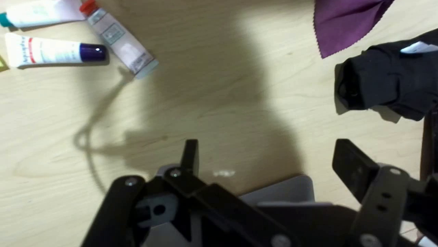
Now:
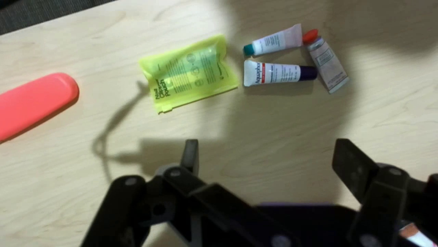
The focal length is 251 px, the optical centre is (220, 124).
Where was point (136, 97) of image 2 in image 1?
out of view
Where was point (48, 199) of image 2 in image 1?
out of view
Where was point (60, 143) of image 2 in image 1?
out of view
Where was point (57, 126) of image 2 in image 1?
out of view
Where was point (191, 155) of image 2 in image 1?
on the gripper
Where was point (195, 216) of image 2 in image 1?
on the gripper
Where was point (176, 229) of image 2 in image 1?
on the gripper
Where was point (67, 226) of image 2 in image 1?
out of view
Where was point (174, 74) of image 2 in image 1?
out of view
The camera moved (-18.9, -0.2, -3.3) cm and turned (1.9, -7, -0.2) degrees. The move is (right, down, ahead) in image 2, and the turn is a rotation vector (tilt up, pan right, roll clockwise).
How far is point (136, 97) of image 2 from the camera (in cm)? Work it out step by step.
Same point in image 1: out of view, so can't triangulate
Depth ≈ 28.9 cm
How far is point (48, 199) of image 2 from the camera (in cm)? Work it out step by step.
Same point in image 1: out of view, so can't triangulate
Depth ≈ 31.7 cm
